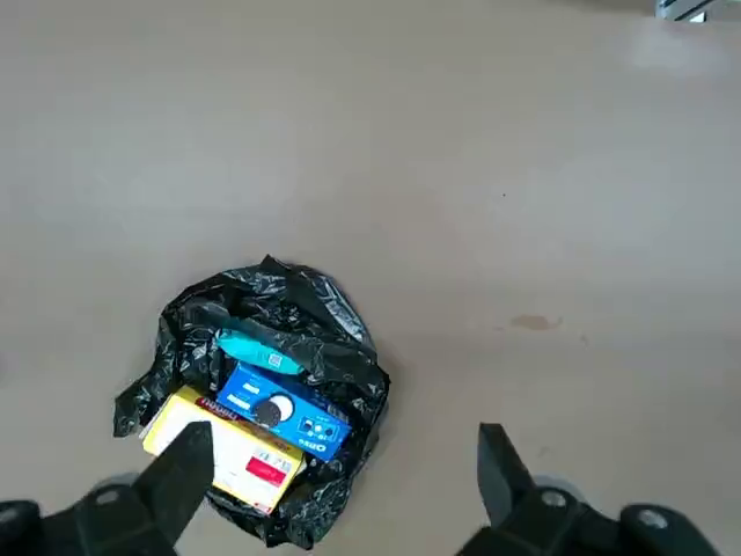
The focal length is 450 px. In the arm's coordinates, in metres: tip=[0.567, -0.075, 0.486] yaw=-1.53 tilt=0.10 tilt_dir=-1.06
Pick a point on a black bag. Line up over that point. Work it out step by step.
Black bag: at (292, 307)
Spot straight below the gripper: (341, 294)
Error right in the image: about -0.060 m
Error up in the image: about -0.009 m
Image right, in the arm's axes = (cos(yaw), sin(yaw)) = (cos(-1.53), sin(-1.53)) = (0.041, -0.999)
Image up, in the arm's axes = (-sin(yaw), cos(yaw)) = (0.999, 0.041)
Move = error right * image right + error up * image up = -0.060 * (0.041, -0.999) + (-0.009) * (0.999, 0.041) = (-0.011, 0.060) m
Goal = tip + move = (0.567, -0.075) + (-0.011, 0.060) = (0.556, -0.015) m
Length of the move = sqrt((-0.011)^2 + 0.060^2) = 0.061 m
Lined up already (within 0.02 m)? 0.061 >= 0.02, so no
